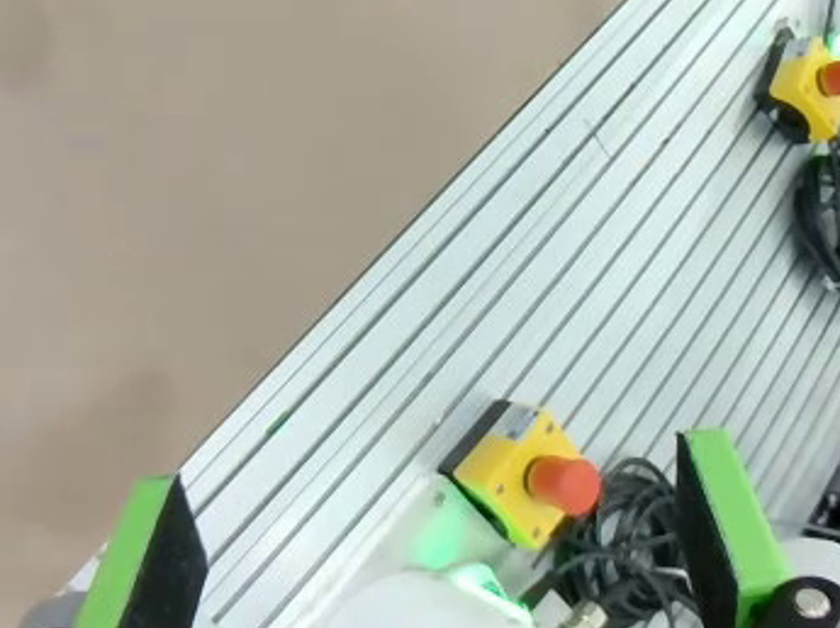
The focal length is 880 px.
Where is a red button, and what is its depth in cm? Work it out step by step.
Position in the image: (568, 485)
Edges: (526, 481), (600, 491)
Size in pixels = √((600 − 526)² + (491 − 481)²) = 75 px
Real size ≈ 5.1 cm
Distance from the camera = focal length × real size / size in pixels = 880 × 5.1 / 75 = 59.8 cm
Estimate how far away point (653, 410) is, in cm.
73.8
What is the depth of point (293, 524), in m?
0.56
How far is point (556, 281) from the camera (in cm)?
68.5
